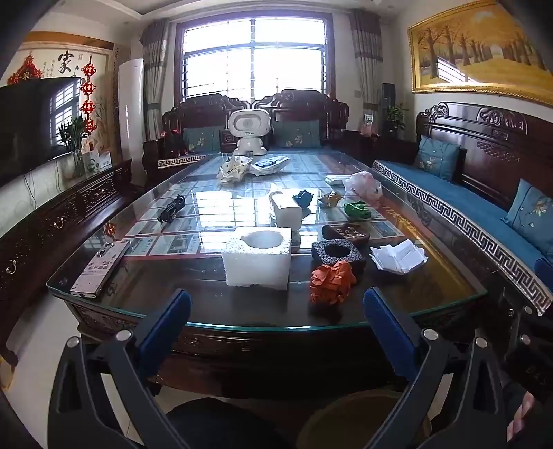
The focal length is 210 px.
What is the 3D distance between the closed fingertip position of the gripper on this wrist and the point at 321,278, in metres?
0.125

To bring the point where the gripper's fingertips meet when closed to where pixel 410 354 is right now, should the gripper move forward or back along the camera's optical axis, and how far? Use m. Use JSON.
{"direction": "back", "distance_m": 0.073}

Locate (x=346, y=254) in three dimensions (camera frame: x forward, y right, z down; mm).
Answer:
(313, 104, 35)

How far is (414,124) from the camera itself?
1.705 metres

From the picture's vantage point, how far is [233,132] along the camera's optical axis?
117.3cm

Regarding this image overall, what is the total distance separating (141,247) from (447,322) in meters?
0.557

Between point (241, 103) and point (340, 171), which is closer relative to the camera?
point (340, 171)

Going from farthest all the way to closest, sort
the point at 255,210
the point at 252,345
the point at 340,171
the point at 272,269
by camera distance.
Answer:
the point at 340,171
the point at 255,210
the point at 272,269
the point at 252,345

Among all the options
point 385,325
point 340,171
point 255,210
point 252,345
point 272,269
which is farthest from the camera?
point 340,171

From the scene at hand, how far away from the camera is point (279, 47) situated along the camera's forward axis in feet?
6.190

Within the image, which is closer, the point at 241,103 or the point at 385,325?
the point at 385,325

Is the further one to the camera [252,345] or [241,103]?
[241,103]

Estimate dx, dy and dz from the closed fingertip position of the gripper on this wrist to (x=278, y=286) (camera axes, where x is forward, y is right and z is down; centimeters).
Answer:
(13.8, 0.0, 3.7)

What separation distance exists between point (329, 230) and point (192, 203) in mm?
384

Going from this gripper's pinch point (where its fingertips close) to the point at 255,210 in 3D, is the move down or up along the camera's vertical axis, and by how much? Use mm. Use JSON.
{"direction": "up", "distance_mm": 83}

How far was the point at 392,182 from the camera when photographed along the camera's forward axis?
0.764m

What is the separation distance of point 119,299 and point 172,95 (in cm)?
275.4

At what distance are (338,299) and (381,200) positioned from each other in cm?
45.5

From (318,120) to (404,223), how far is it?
6.706 feet

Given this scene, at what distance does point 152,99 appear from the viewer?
1899 millimetres

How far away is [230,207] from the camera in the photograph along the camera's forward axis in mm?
523

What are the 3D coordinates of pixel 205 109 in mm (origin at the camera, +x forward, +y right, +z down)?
(2065, -831, -1402)

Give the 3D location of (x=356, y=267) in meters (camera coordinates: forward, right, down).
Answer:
(0.285, 0.111, 0.052)

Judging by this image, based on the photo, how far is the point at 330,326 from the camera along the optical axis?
220 millimetres

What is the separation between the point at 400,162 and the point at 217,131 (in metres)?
1.887

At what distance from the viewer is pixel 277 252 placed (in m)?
0.253

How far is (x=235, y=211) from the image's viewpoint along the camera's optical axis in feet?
1.637
